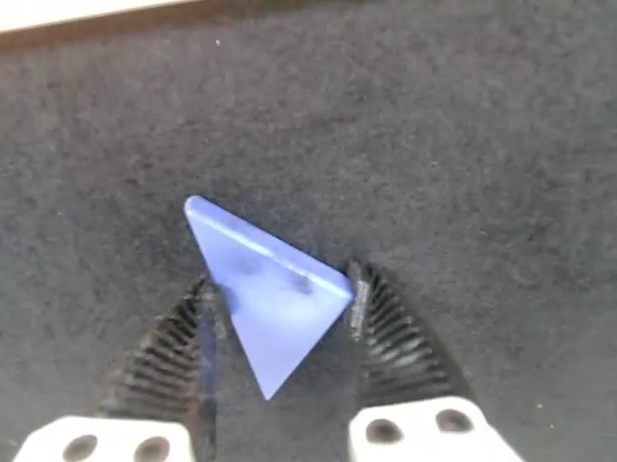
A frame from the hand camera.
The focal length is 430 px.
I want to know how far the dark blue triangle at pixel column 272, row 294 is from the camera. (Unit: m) 0.127 meters, roughly.
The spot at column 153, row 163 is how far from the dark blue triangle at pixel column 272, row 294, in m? I'd say 0.049 meters.
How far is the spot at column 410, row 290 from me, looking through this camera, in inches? Estimated at 5.1 inches.
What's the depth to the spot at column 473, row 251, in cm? 12.2 centimeters, roughly.
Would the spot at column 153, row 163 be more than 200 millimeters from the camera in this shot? No.
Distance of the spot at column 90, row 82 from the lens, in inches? Looks like 4.3 inches.
